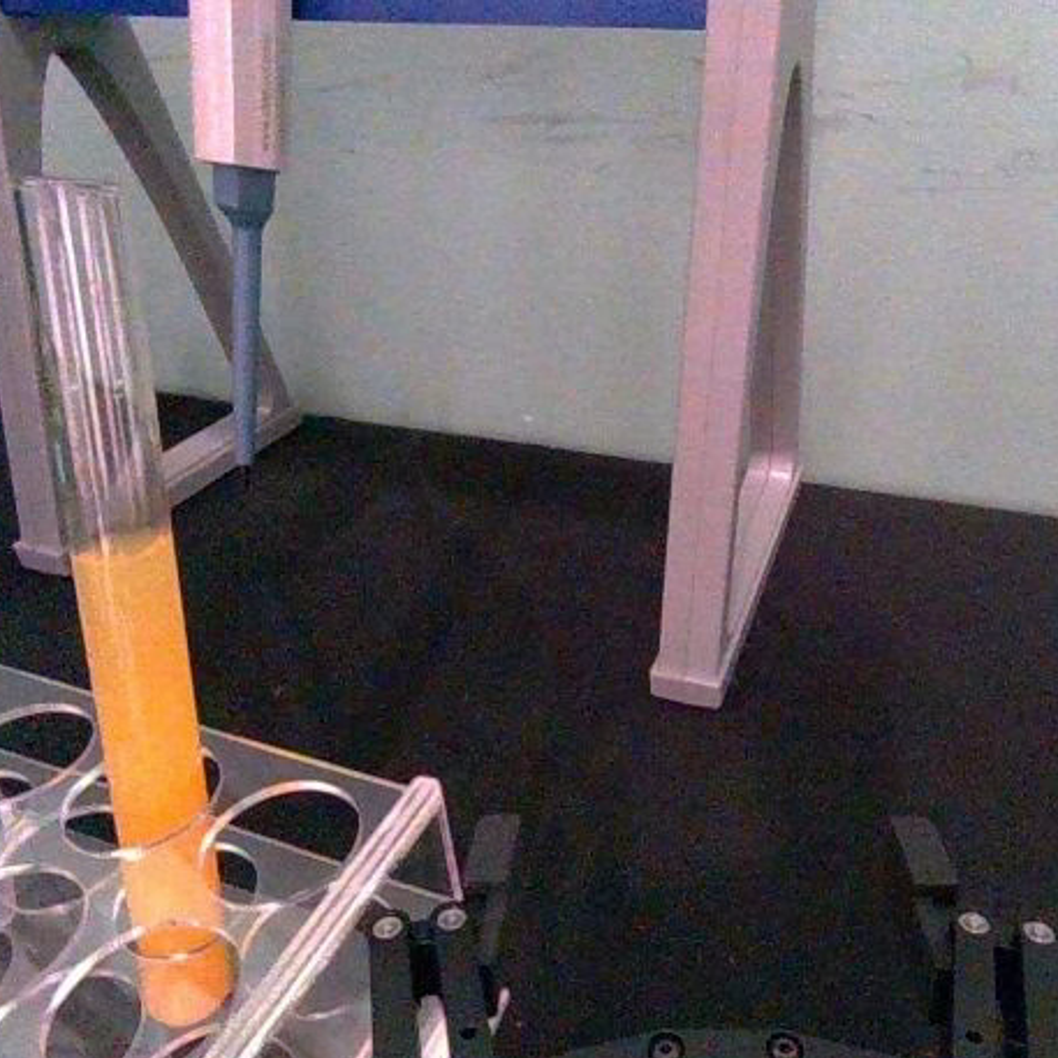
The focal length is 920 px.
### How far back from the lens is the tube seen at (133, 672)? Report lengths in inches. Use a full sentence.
Relative to the camera, the tube seen at (133, 672) sits at a depth of 7.1 in.

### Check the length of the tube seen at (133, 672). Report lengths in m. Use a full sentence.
Judging from the image, the tube seen at (133, 672) is about 0.175 m long.

